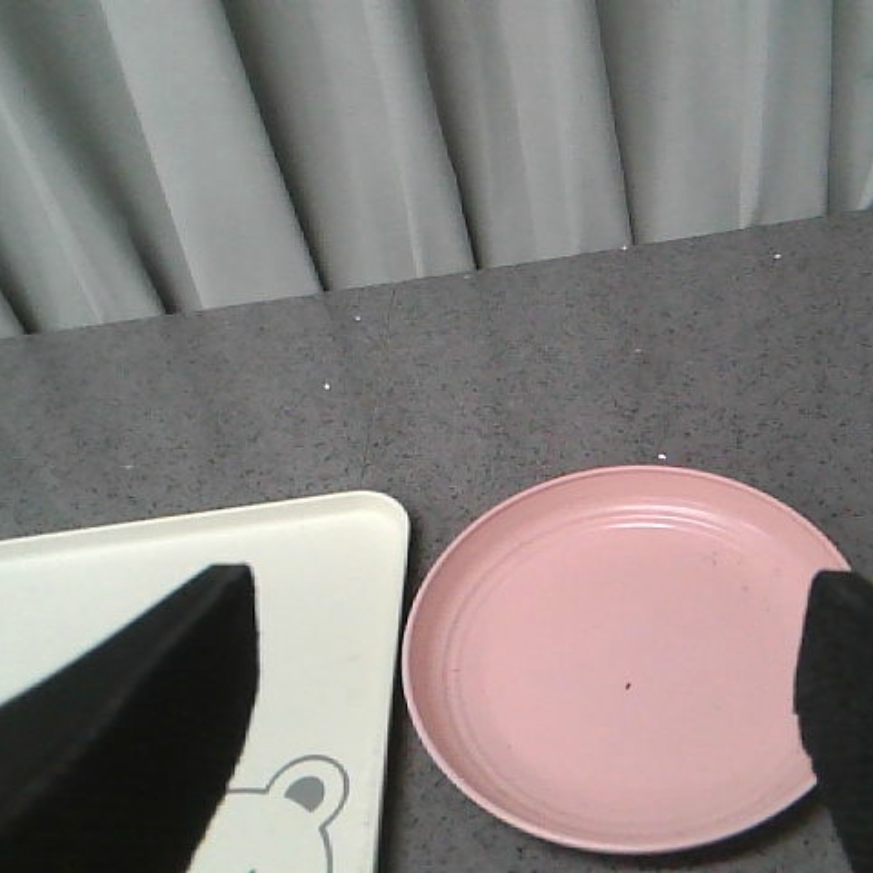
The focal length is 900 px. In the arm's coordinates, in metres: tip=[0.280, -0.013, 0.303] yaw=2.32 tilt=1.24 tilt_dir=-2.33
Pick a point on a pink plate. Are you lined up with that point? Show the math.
Pink plate: at (602, 637)
Spot straight below the gripper: below the picture
Gap right in the picture ≈ -0.006 m
Gap up in the picture ≈ 0.177 m
Picture right, in the arm's axes = (cos(yaw), sin(yaw)) = (cos(2.32), sin(2.32)) = (-0.681, 0.732)
Picture up, in the arm's axes = (-sin(yaw), cos(yaw)) = (-0.732, -0.681)
Move = gap right * picture right + gap up * picture up = -0.006 * (-0.681, 0.732) + 0.177 * (-0.732, -0.681) = (-0.125, -0.125) m
New position = tip + move = (0.280, -0.013) + (-0.125, -0.125) = (0.155, -0.138) m
Length of the move = sqrt((-0.125)^2 + (-0.125)^2) = 0.177 m
Lined up (within 0.02 m)? 0.177 >= 0.02, so no
